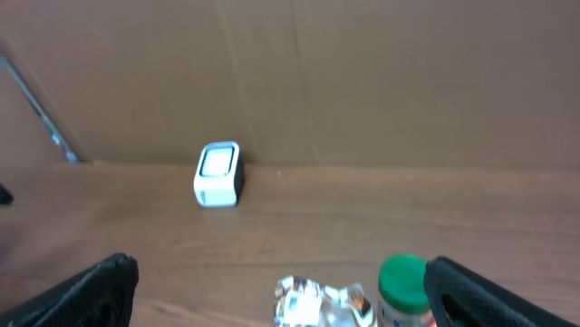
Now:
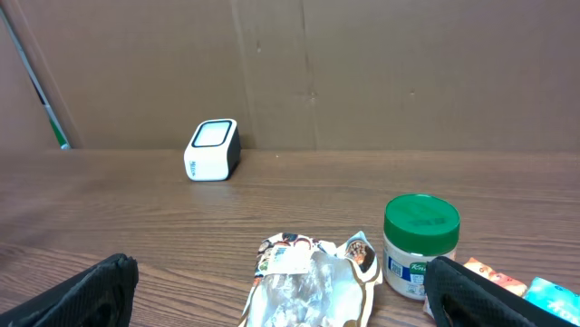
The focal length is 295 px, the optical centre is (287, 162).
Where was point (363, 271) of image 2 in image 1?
[362, 317]
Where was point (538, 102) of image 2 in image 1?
[519, 125]
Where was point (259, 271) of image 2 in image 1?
[277, 317]
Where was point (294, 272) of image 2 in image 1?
[307, 322]
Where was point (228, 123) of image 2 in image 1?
[231, 148]
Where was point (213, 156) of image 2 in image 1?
[221, 186]
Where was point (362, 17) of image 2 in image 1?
[355, 49]
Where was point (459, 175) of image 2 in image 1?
[446, 198]
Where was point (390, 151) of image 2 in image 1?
[383, 166]
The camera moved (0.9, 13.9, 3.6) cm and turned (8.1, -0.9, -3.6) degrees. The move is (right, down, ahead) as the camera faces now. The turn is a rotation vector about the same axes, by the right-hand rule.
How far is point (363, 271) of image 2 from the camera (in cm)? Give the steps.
In image 1: (362, 317)
Lens distortion: small
With the camera's turn undone = (362, 317) rotated by (-8.1, 0.9, 3.6) degrees = (362, 381)
Parallax in y = 381 - 271 = 110 px
Pixels from centre = 381 - 162 = 219 px
Depth = (focal length * move down - pixels from centre * move ahead) / parallax = (295 * 13.9 - 219 * 3.6) / 110 = (4100.5 - 788.4) / 110 = 3312.1 / 110 = 30.1 cm
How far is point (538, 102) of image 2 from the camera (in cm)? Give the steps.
In image 1: (519, 125)
Lens distortion: small
With the camera's turn undone = (519, 125) rotated by (-8.1, 0.9, 3.6) degrees = (526, 182)
Parallax in y = 182 - 102 = 80 px
Pixels from centre = 182 - 162 = 20 px
Depth = (focal length * move down - pixels from centre * move ahead) / parallax = (295 * 13.9 - 20 * 3.6) / 80 = (4100.5 - 72) / 80 = 4028.5 / 80 = 50.4 cm
